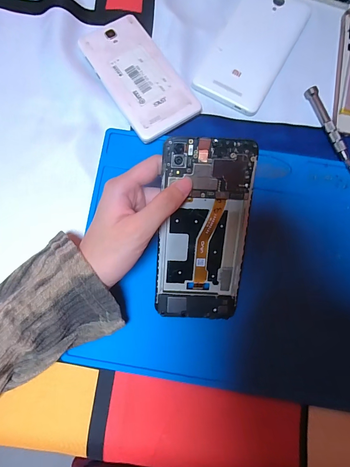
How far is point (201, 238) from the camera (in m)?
0.222
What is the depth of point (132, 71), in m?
0.285
